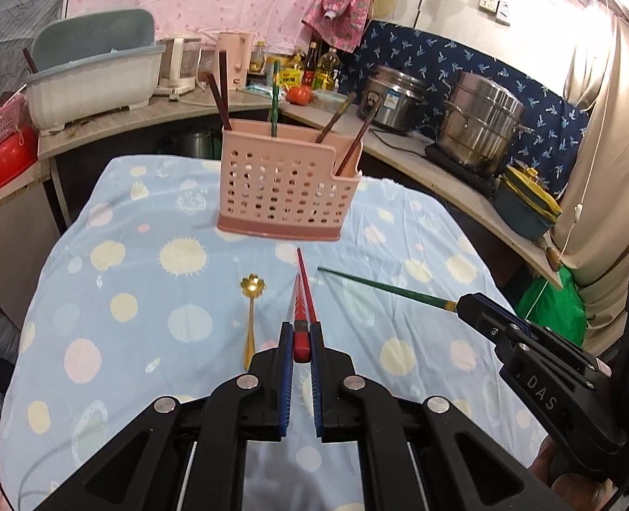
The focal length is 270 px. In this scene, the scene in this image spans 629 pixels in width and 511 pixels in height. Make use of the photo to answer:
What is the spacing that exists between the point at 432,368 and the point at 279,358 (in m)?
0.27

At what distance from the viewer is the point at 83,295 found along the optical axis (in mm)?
227

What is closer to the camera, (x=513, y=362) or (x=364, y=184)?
(x=513, y=362)

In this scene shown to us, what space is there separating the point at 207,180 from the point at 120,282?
249 millimetres

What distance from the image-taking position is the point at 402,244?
0.45 metres

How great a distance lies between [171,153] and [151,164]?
0.49 metres

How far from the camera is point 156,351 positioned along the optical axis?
221mm

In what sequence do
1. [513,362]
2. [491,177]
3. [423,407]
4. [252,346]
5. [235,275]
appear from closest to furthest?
[423,407], [513,362], [252,346], [235,275], [491,177]

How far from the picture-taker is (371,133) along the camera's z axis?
0.91 m

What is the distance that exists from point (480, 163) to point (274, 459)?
96.6 cm

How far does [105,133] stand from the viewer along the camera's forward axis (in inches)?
17.02

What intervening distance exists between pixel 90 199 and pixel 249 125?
30.8cm

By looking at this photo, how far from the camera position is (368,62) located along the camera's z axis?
1.14 m

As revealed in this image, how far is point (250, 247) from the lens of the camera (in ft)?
1.18

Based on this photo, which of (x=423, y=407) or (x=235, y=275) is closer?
(x=423, y=407)

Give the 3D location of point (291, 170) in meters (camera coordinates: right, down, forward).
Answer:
(-0.027, -0.105, 0.321)

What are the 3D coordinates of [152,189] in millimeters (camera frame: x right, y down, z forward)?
(-272, -112, 390)

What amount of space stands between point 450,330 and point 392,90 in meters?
0.93

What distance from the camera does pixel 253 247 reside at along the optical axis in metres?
0.36

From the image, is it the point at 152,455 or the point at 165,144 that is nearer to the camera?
the point at 152,455

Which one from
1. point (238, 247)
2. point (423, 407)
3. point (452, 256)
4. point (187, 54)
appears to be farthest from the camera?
point (187, 54)

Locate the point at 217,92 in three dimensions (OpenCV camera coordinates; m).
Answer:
(-0.101, -0.174, 0.236)

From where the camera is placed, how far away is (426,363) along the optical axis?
11.31 inches
